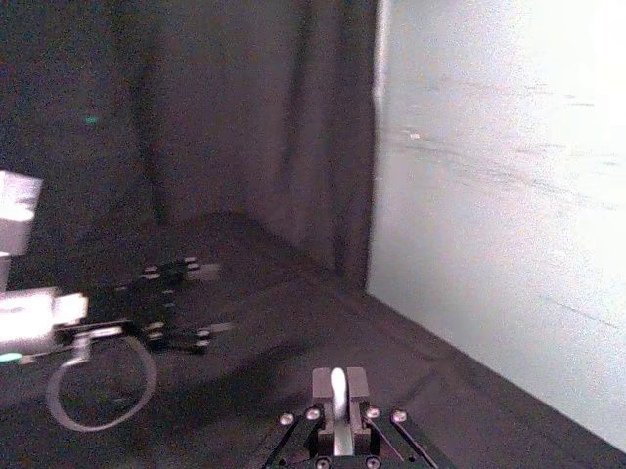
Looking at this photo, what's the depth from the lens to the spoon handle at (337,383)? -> approx. 5.9 inches
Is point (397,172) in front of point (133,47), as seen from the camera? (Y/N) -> N
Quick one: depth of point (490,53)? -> approx. 25.4 inches
